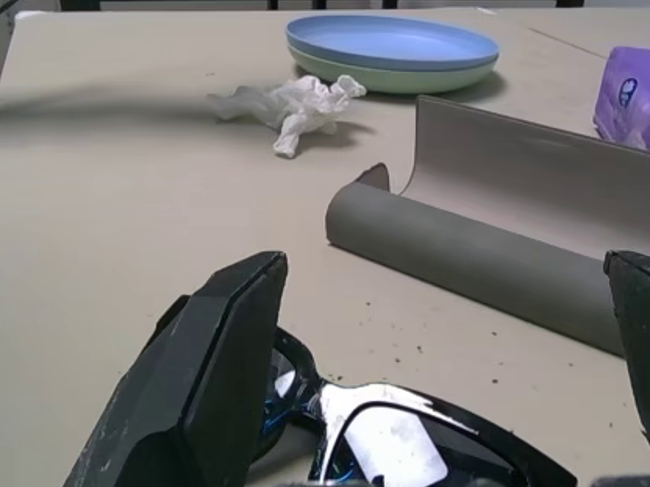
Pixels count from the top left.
Prompt: Compare the surface at column 530, row 178 with the pale green plate located at column 414, row 81: which one is closer to the camera?
A. the pale green plate located at column 414, row 81
B. the surface at column 530, row 178
Response: B

Prompt: Compare the surface at column 74, row 142 with the surface at column 596, row 184: which one is closer to the camera?
A. the surface at column 74, row 142
B. the surface at column 596, row 184
Response: B

Prompt: Compare the surface at column 88, row 455 with the surface at column 157, row 219: which one is closer to the camera?
A. the surface at column 157, row 219
B. the surface at column 88, row 455
Response: B

Prompt: Guess how far the surface at column 316, row 192 is from the lens.
A. 0.513 m
B. 0.217 m
C. 0.788 m
D. 0.334 m
Response: D

